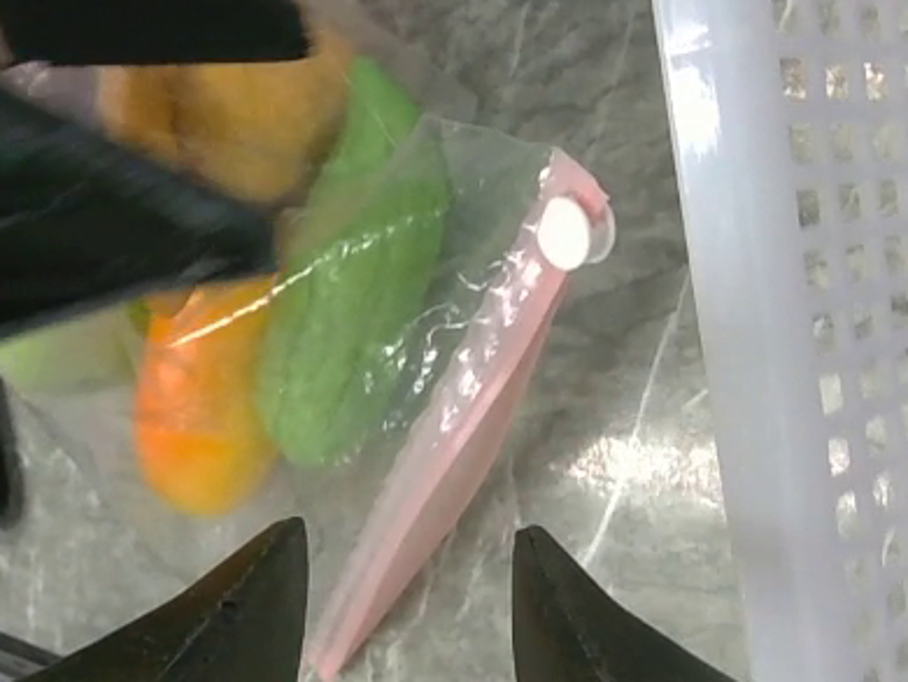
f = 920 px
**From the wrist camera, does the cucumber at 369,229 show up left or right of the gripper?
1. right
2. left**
2

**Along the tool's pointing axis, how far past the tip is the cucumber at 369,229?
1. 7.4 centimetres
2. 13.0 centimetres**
2

